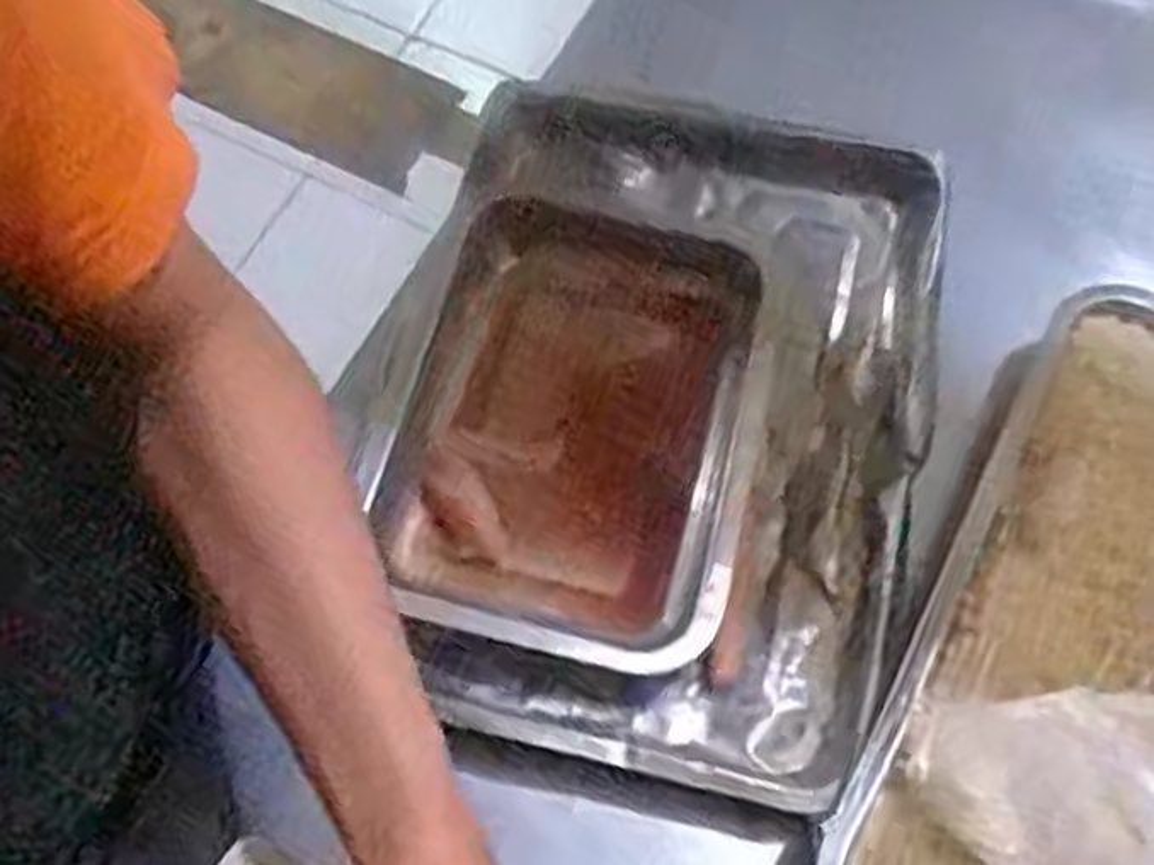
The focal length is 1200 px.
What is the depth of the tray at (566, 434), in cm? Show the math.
Opposite edges: (628, 221), (527, 643)
Physical span ≈ 23.1 cm
Span in pixels = √((628 - 527)² + (643 - 221)²) = 434 px
Distance = focal length × physical span / span in pixels = 1200 × 23.1 / 434 = 63.9 cm
